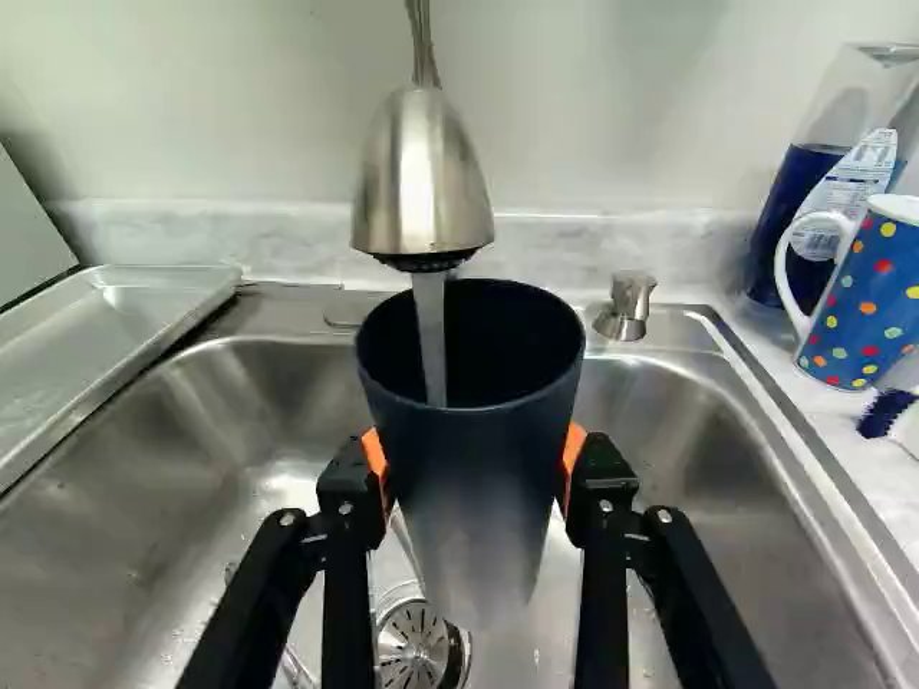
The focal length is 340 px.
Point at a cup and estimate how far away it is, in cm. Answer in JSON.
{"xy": [477, 460], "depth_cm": 10.0}
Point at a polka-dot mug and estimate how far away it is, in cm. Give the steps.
Position in the image: (863, 326)
Edge pixels: (846, 217), (846, 389)
Size in the image = 389 - 217 = 172 px
Physical size ≈ 14.0 cm
Depth = focal length * physical size / size in the image = 340 * 14.0 / 172 = 27.7 cm
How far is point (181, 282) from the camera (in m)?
0.435
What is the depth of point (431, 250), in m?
0.106
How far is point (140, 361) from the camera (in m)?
0.298
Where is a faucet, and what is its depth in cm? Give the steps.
Position in the image: (621, 319)
Edge pixels: (616, 339), (632, 271)
Size in the image = sqrt((632 - 616)^2 + (339 - 271)^2) = 70 px
Physical size ≈ 6.6 cm
Depth = focal length * physical size / size in the image = 340 * 6.6 / 70 = 32.1 cm
